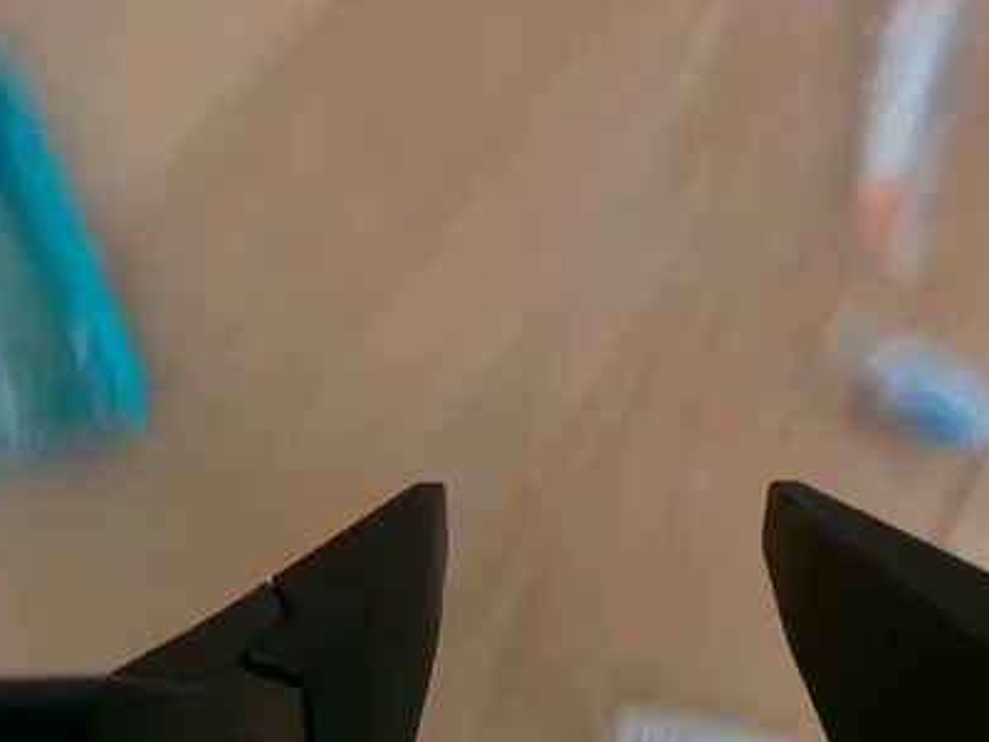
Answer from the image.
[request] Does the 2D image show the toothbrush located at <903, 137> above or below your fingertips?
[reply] above
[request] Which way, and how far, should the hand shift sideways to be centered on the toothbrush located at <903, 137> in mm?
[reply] 86 millimeters right
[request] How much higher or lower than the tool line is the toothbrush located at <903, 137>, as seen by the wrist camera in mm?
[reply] 41 millimeters up
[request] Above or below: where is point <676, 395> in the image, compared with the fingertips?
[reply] above
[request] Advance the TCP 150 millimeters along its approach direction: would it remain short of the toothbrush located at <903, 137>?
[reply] nope
